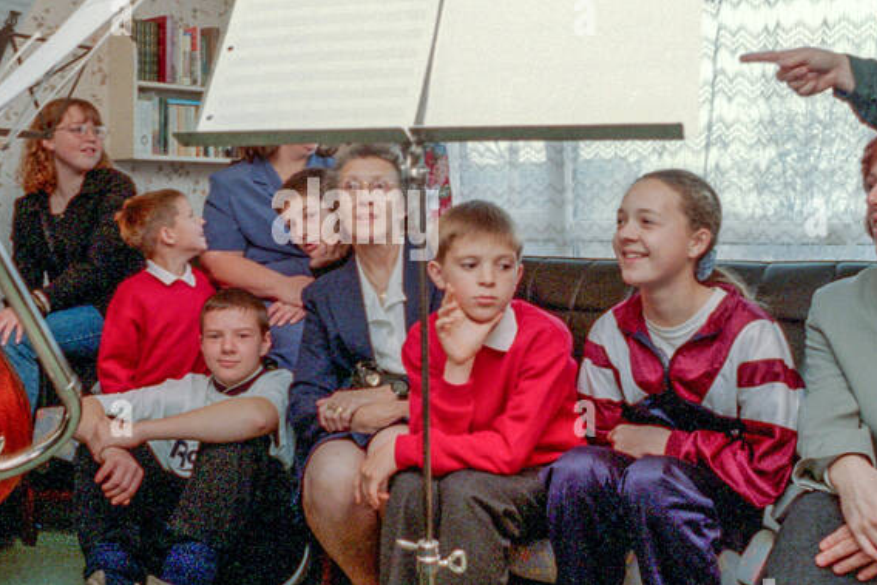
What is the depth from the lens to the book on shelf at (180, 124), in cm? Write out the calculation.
Edge pixels: (182, 99), (189, 160)
True span parallel to the image plane ≈ 24.8 cm
Apparent span = √((189 − 182)² + (160 − 99)²) = 61 px
Focal length ≈ 1050 px
Distance = focal length × true span / apparent span = 1050 × 24.8 / 61 = 426.9 cm
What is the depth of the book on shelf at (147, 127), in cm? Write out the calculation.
Edge pixels: (147, 94), (146, 160)
True span parallel to the image plane ≈ 26.0 cm
Apparent span = √((147 − 146)² + (160 − 94)²) = 66 px
Distance = focal length × true span / apparent span = 1050 × 26.0 / 66 = 413.6 cm
